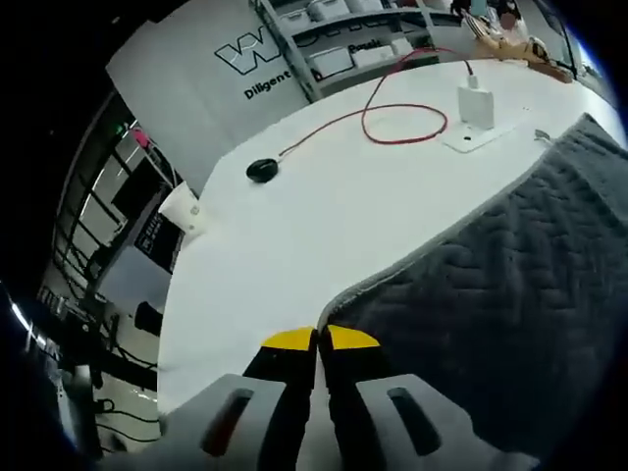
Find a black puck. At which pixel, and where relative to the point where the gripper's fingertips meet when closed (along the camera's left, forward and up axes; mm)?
(262, 170), offset (88, 191, 156)

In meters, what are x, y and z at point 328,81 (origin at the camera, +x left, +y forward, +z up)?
(-0.084, 1.490, 1.374)

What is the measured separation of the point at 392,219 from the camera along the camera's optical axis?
0.556 feet

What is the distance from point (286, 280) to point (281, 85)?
2320 mm

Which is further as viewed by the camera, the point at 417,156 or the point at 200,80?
the point at 200,80

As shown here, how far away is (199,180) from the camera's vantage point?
195.6cm

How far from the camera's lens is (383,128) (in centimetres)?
28.8

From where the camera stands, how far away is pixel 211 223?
0.328 m

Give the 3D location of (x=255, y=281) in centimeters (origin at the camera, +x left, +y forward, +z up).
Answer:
(6.1, 19.2, -4.4)

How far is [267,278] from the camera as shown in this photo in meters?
0.188

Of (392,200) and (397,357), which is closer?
(397,357)

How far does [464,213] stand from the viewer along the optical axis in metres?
0.139

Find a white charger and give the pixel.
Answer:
(477, 102)

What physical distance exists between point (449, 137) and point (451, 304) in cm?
21.4

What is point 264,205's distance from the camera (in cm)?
27.9

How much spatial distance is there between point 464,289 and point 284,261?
6.01 inches

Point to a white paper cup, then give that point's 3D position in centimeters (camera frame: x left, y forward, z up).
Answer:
(183,208), at (21.8, 28.2, 4.4)

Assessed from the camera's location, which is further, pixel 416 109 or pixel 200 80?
pixel 200 80

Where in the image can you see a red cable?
(403, 141)

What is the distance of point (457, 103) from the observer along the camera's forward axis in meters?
0.259

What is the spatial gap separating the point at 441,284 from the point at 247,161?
47.9 cm
